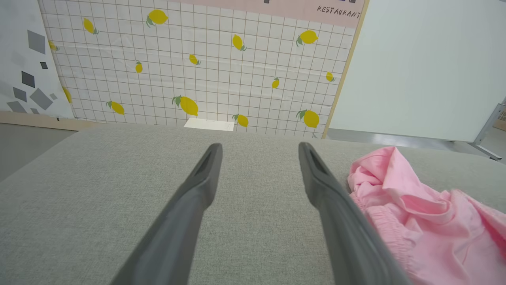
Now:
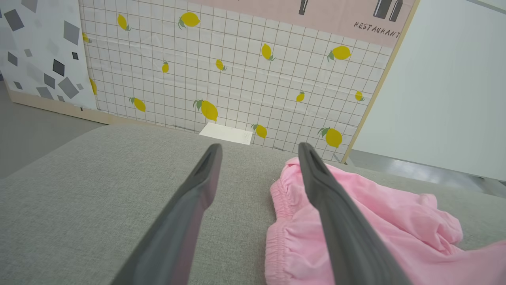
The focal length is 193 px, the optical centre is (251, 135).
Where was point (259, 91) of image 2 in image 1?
[235, 81]
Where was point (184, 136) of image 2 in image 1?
[164, 129]
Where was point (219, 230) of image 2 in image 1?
hidden
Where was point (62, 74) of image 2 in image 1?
[33, 86]
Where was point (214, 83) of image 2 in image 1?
[190, 78]
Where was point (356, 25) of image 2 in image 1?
[319, 9]
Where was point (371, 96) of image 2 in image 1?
[340, 75]
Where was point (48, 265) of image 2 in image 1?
[53, 244]
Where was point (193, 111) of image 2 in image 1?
[173, 108]
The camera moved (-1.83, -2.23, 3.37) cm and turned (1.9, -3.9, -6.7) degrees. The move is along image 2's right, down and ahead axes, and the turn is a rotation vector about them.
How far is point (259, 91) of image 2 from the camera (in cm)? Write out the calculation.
Match in image 1: (235, 81)
Lens distortion: small
Corrected for the turn = (235, 81) rotated by (-1.9, 3.9, 6.7) degrees = (254, 87)
Shift in x = 254 − 259 = -5 px, too small to triangulate
Depth by eye ≈ 81.6 cm
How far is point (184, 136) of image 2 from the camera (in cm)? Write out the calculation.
Match in image 1: (164, 129)
Lens distortion: small
Corrected for the turn = (164, 129) rotated by (-1.9, 3.9, 6.7) degrees = (180, 126)
Shift in y = 126 − 136 = -10 px
Pixels from centre = 126 − 135 = -9 px
Depth = (focal length × move down − pixels from centre × move ahead) ÷ shift = (193 × (-2.23) − (-9) × 3.37) ÷ (-10) = (-430.39 − (-30.33)) ÷ (-10) = -400.06 ÷ (-10) = 40.0 cm
